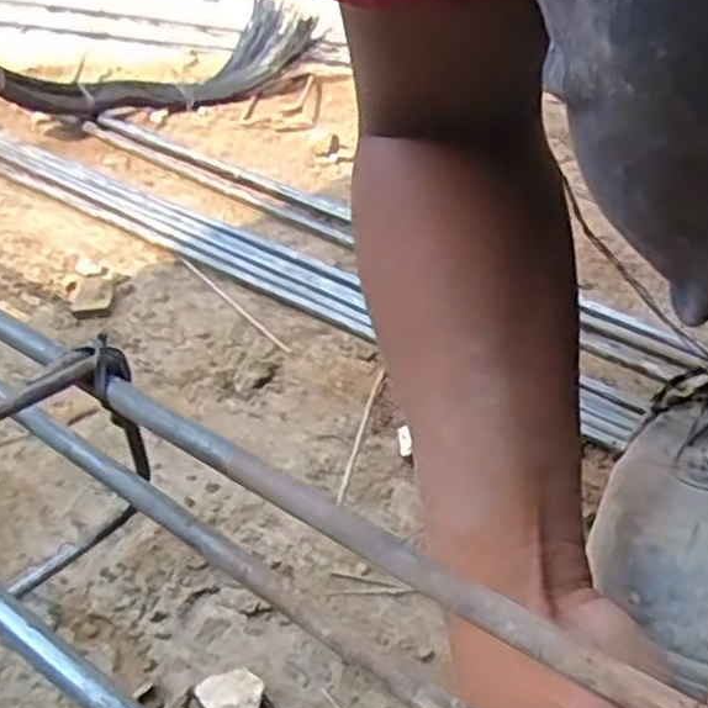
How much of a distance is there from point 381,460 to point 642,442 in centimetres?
14.0

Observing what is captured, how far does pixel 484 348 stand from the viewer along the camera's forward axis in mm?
315

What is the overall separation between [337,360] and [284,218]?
229 mm

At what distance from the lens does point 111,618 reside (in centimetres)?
40.3

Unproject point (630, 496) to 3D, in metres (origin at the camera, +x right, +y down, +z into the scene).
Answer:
(0.122, 0.063, 0.373)

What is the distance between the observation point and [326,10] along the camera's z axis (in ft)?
3.371

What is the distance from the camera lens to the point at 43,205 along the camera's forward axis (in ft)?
2.603

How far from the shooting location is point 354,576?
1.347 feet

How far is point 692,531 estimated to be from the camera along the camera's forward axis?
0.344 meters

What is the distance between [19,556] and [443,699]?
0.957ft

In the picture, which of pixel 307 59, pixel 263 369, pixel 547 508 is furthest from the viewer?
pixel 307 59

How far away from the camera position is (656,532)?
1.142 ft

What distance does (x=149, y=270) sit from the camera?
27.09 inches

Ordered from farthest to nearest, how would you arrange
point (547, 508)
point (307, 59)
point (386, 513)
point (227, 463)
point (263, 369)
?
point (307, 59)
point (263, 369)
point (386, 513)
point (547, 508)
point (227, 463)

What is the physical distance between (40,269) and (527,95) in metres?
0.460

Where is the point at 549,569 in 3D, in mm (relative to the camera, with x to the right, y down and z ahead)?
(64, 71, 280)

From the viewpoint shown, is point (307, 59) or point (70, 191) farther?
point (307, 59)

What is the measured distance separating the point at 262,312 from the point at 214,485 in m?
0.193

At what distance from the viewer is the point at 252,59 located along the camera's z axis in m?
1.062

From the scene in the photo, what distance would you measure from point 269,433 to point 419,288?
0.204 metres

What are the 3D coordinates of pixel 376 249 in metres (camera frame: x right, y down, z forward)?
(0.009, -0.041, 0.343)

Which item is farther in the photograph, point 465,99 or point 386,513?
point 386,513

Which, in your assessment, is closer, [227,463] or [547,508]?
[227,463]
